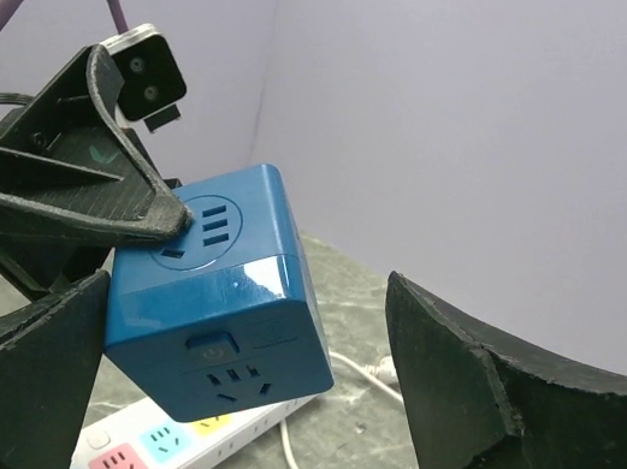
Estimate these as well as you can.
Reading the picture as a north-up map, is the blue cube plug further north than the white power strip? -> yes
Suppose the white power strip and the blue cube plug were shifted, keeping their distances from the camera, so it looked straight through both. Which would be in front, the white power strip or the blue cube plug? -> the blue cube plug
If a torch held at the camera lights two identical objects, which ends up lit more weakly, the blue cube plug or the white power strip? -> the white power strip
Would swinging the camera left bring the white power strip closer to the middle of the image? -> yes
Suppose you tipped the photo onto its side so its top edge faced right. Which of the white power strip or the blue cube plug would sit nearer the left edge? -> the white power strip
